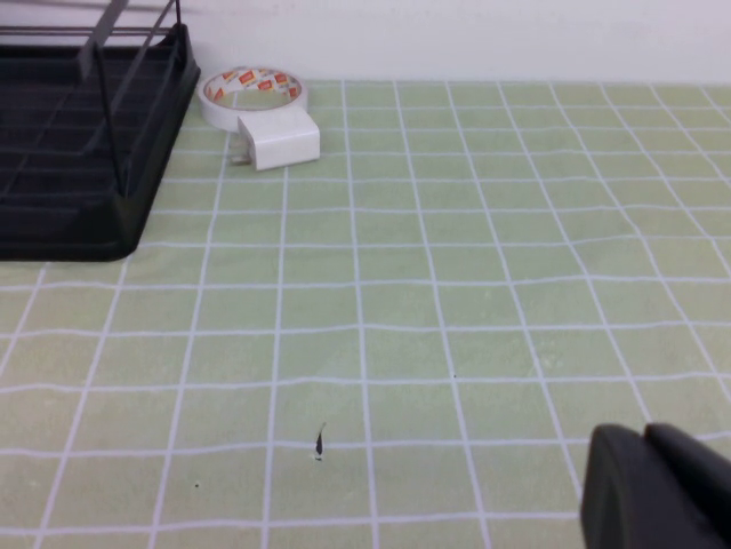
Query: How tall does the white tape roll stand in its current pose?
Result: about 0.026 m
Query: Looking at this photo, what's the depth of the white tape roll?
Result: about 0.516 m
